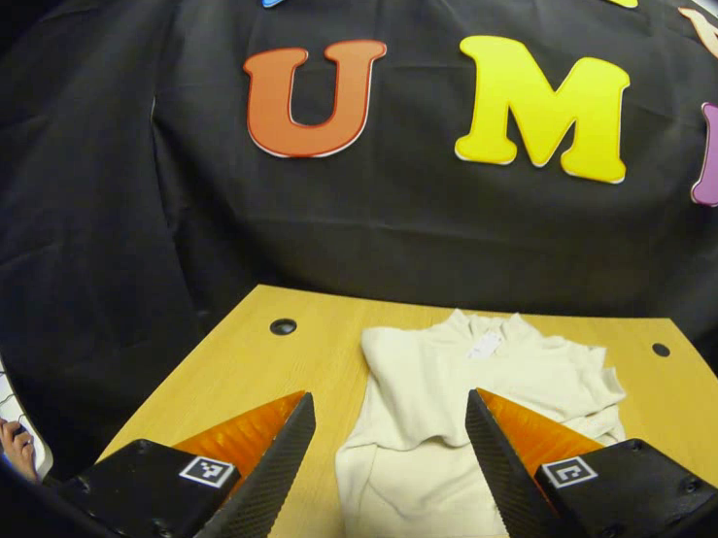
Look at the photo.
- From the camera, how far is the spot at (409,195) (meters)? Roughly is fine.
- 0.56 meters
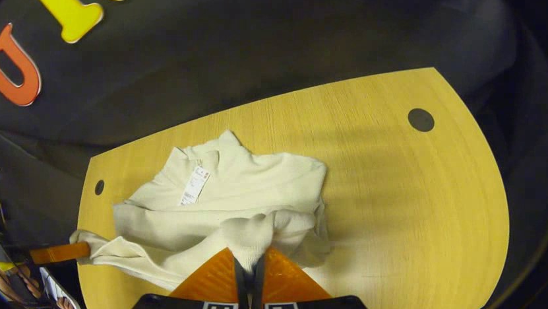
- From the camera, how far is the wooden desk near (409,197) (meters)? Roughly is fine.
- 0.30 meters
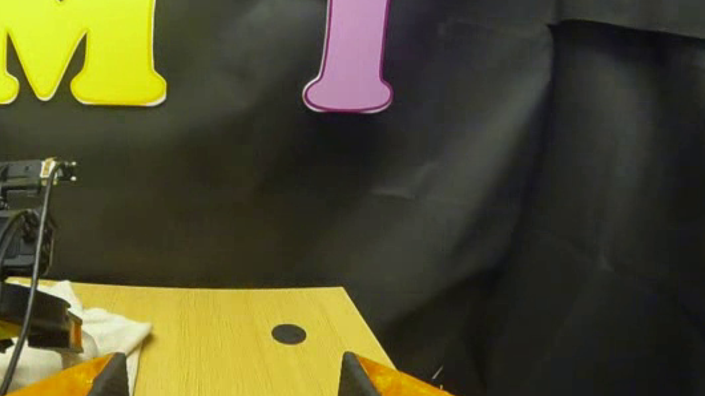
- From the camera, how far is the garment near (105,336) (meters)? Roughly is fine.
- 0.49 meters
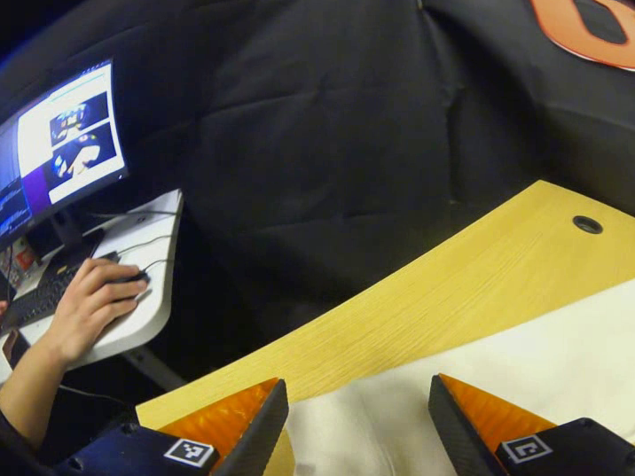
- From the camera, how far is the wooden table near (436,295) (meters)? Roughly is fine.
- 0.25 meters
